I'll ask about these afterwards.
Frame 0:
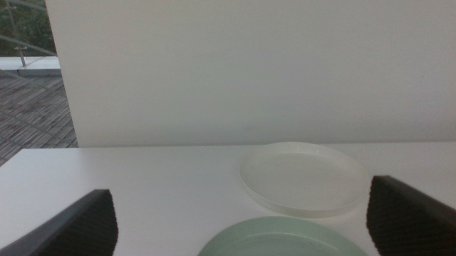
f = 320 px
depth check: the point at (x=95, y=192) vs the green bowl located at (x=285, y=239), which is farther green bowl located at (x=285, y=239)
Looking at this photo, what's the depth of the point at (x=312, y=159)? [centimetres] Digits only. 54.3
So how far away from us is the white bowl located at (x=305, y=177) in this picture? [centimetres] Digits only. 49.4
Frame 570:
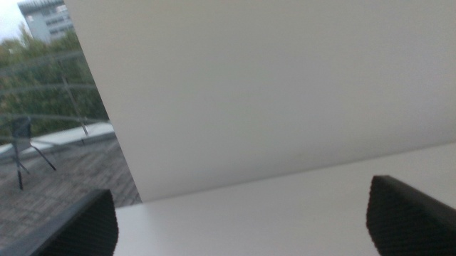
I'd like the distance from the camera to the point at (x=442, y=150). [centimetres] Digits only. 53.9
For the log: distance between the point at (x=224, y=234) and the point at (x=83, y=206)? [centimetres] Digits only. 40.3
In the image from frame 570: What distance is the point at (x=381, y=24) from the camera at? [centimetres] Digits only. 54.6
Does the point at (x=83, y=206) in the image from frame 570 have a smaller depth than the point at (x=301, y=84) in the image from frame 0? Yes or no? yes
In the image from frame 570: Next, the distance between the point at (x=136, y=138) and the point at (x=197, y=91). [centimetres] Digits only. 15.3
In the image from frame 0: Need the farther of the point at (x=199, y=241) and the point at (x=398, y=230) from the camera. point at (x=199, y=241)
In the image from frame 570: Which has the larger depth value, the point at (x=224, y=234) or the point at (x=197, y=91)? point at (x=197, y=91)
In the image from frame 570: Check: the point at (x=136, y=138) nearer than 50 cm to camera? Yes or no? no
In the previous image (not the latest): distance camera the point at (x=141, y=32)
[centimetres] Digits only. 54.4
